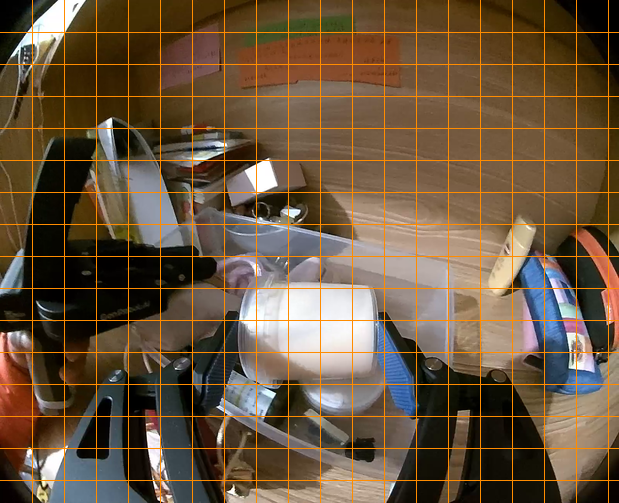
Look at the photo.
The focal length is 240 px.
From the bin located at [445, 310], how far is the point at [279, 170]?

212 millimeters

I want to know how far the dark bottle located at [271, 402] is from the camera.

123 millimeters

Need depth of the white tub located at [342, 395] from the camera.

137 millimeters

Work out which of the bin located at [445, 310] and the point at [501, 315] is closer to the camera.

The bin located at [445, 310]

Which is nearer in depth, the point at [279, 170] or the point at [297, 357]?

The point at [297, 357]

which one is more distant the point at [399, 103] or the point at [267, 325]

The point at [399, 103]

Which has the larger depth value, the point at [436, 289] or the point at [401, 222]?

The point at [401, 222]

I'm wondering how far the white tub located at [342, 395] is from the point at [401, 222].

224 millimeters

